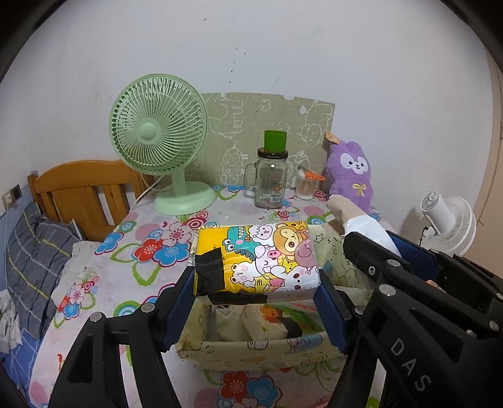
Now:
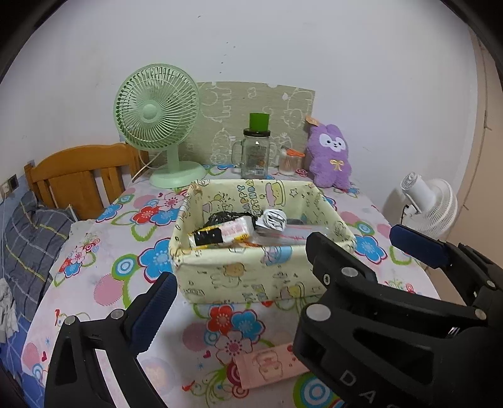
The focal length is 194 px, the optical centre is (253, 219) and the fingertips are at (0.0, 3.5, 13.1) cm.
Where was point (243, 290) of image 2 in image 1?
[261, 366]
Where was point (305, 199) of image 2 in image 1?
[332, 245]
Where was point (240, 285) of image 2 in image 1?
[258, 364]
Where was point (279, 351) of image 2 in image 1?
out of view
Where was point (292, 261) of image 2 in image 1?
[319, 346]
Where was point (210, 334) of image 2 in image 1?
[223, 401]
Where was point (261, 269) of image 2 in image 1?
[284, 356]
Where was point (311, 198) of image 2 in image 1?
[339, 245]
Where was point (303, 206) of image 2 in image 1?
[329, 252]
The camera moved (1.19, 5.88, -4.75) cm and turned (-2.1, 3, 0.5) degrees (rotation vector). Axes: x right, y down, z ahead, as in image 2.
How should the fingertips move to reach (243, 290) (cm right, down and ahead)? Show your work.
Same point in image 1: (261, 366)
Lens distortion: too large to triangulate
Estimated depth ≈ 20.1 cm
Right of the camera ≈ -1.1 cm
Down from the camera ≈ 7.8 cm
From the fingertips = (right, down, depth) - fingertips = (-1.1, 7.8, 20.1) - (0.0, 3.5, 13.1) = (-1.1, 4.3, 7.0) cm
Is that point where the fingertips would close? no
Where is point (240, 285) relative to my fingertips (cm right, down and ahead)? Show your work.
Same point in image 1: (258, 364)
Lens distortion: too large to triangulate
Estimated depth ≈ 19.3 cm
Right of the camera ≈ -1.3 cm
Down from the camera ≈ 6.8 cm
From the fingertips = (right, down, depth) - fingertips = (-1.3, 6.8, 19.3) - (0.0, 3.5, 13.1) = (-1.3, 3.3, 6.2) cm
Is that point where the fingertips would close? no
